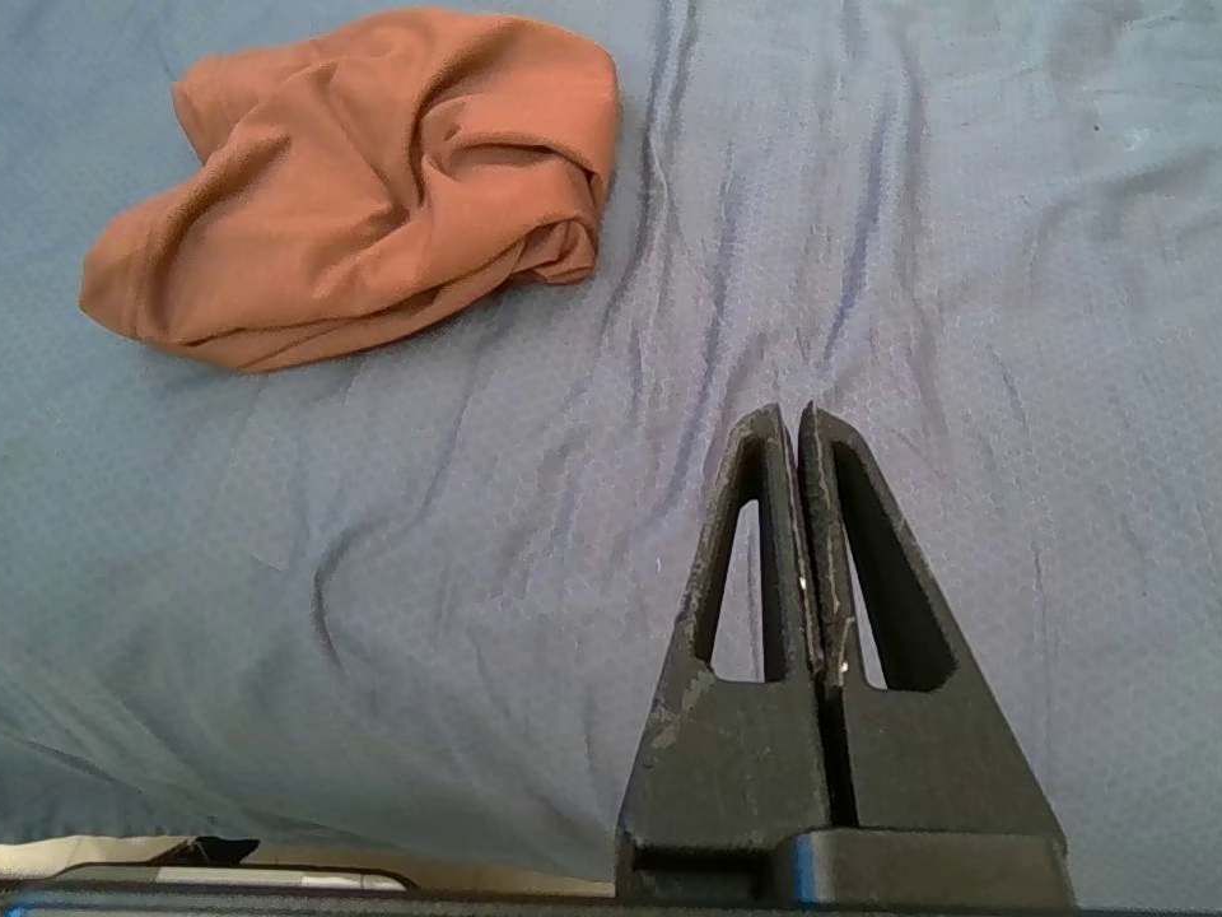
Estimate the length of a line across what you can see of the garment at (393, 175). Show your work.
Physical size ≈ 28.1 cm
Opposite edges: (87, 256), (619, 117)
Apparent size = √((619 − 87)² + (256 − 117)²) = 550 px
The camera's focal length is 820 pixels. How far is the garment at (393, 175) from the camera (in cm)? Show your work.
Depth = focal length × physical size / apparent size = 820 × 28.1 / 550 = 41.9 cm
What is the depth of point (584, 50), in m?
0.511
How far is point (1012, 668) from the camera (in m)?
0.308
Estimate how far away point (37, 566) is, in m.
0.361
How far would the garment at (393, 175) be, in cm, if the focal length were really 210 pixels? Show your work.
Depth = focal length × physical size / apparent size = 210 × 28.1 / 550 = 10.7 cm
